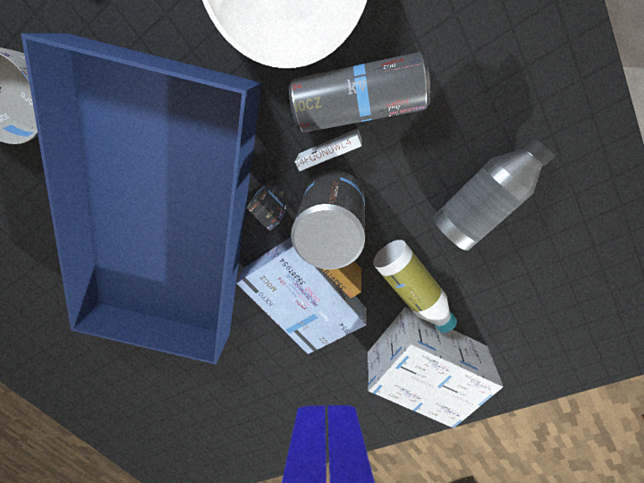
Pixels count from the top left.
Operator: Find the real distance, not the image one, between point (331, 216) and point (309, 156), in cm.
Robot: 8.9
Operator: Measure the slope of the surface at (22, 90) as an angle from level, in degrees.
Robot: 0
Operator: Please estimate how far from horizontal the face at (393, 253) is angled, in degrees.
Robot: 90
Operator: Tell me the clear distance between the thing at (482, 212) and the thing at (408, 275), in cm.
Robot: 4.6
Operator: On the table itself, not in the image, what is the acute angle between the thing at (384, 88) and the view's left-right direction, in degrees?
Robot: 12
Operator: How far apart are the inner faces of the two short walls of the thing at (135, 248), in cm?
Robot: 37.7
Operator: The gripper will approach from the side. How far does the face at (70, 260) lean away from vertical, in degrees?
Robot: 0
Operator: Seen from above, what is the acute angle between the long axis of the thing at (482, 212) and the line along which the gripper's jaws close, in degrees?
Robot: 53
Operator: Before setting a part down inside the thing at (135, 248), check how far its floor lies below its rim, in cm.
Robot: 5.9
